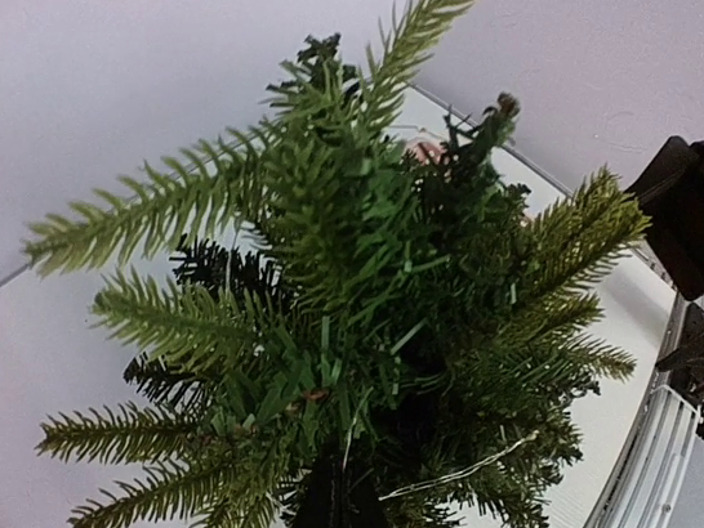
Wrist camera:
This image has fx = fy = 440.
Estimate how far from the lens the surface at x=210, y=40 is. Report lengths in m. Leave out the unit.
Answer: 0.50
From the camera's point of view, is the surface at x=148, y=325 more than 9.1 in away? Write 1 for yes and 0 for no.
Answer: 0
